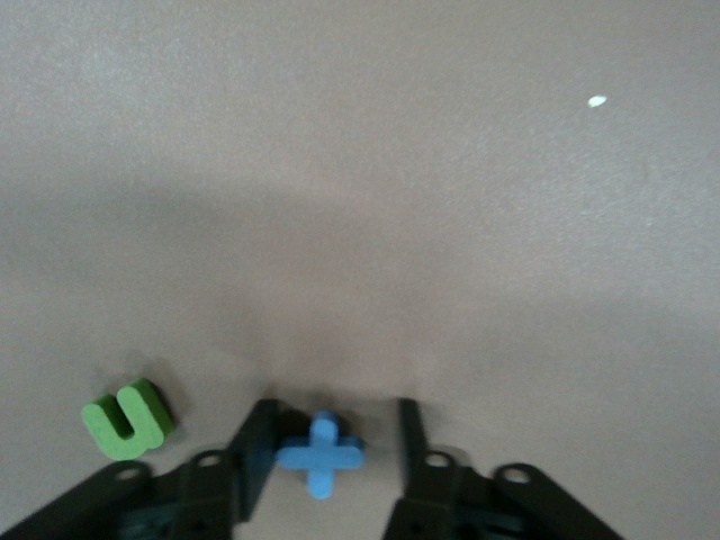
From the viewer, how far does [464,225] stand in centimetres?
14.4

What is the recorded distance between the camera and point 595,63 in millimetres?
136

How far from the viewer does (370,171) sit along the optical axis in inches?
5.58

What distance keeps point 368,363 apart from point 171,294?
0.235 ft

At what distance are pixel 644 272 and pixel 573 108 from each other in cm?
6.0

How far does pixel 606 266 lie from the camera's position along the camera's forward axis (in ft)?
0.48

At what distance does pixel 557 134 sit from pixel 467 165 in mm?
30

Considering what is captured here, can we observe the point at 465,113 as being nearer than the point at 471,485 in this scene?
No

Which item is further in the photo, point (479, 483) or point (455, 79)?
point (455, 79)

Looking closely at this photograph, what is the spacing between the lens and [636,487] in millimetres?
158

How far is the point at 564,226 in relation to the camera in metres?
0.14

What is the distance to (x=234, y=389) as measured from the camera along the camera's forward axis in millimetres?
154

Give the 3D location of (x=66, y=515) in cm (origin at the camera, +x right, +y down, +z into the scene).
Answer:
(-6.4, 5.2, 9.3)

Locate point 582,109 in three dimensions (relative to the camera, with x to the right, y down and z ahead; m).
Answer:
(0.070, -0.053, 0.138)

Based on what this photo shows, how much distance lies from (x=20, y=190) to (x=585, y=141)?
186 mm

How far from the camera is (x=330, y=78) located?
13.7 centimetres

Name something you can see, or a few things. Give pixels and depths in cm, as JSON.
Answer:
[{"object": "blue cross-shaped letter", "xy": [321, 455], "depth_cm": 14.8}, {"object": "green letter", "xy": [127, 419], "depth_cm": 15.5}]
